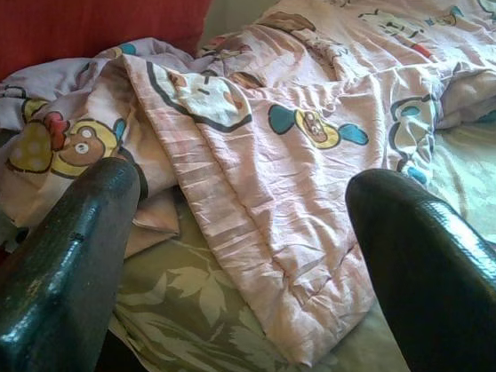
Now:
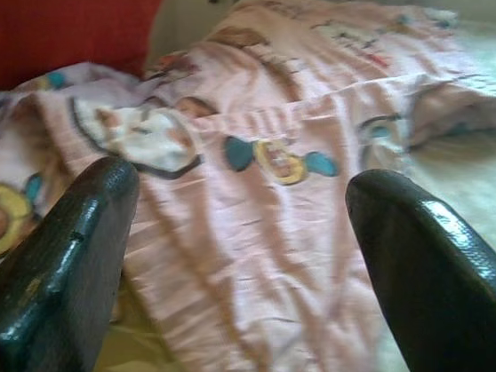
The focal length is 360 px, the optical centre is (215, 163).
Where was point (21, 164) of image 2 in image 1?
[111, 110]
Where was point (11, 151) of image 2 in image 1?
[103, 99]
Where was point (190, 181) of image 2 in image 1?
[240, 135]
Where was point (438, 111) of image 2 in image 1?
[472, 97]
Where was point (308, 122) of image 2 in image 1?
[345, 98]
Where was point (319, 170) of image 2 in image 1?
[351, 139]
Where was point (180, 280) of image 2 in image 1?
[229, 208]
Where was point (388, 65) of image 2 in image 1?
[431, 54]
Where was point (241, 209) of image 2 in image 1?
[280, 164]
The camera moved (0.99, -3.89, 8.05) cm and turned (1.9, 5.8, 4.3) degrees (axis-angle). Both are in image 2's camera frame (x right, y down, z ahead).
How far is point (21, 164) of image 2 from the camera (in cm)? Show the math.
Same point in image 1: (111, 110)
Lens distortion: small
Without the rotation = (111, 110) rotated by (-1.9, -5.8, -4.3) degrees = (67, 130)
Disparity in x = 67 - 21 = 46 px
Pixels from centre = 67 - 215 = -148 px
Depth = (focal length · move right - pixels from centre · move ahead) / disparity = (360 · 0.99 - (-148) · 8.05) / 46 = (356.4 - (-1191.4)) / 46 = 1547.8 / 46 = 33.6 cm
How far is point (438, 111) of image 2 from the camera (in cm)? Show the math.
Same point in image 1: (472, 97)
Lens distortion: too large to triangulate
Depth by eye ≈ 56.1 cm
